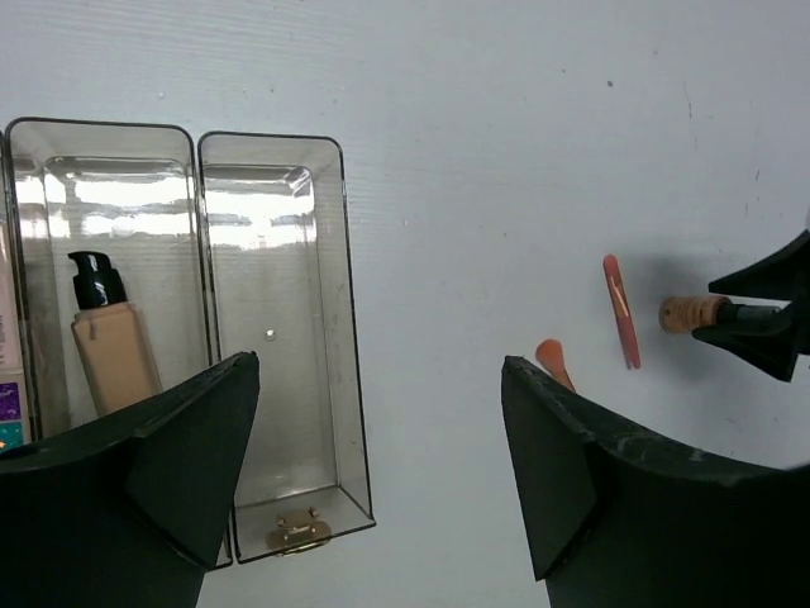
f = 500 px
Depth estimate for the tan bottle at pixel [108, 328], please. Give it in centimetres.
Approx. 26.0 cm
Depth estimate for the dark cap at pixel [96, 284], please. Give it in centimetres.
Approx. 26.2 cm
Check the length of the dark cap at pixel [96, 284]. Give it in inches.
Approx. 1.2 in
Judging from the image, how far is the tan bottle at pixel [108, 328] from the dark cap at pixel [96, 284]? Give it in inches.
Approx. 1.0 in
